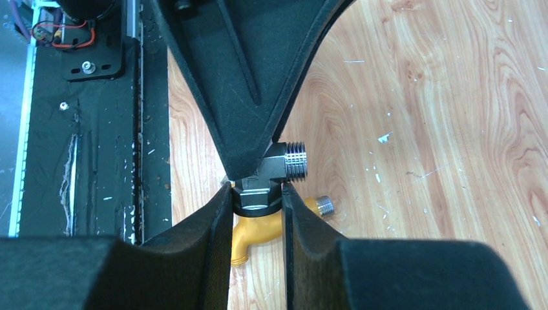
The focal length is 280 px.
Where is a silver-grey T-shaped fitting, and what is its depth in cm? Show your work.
Position in the image: (282, 168)
Edges: (238, 214), (304, 147)
Size in pixels = √((304 - 238)² + (214 - 147)²) = 94 px
True size ≈ 4.4 cm
Distance = focal length × true size / size in pixels = 280 × 4.4 / 94 = 13.1 cm
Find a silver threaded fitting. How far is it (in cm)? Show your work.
Position in the image: (295, 152)
Edges: (296, 143), (296, 181)
Size in pixels = 181 - 143 = 38 px
True size ≈ 1.8 cm
Distance = focal length × true size / size in pixels = 280 × 1.8 / 38 = 13.3 cm
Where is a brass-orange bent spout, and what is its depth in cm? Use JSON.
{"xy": [257, 230], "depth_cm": 25.0}
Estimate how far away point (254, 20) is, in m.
0.10
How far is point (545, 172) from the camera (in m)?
0.27
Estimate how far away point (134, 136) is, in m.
0.30
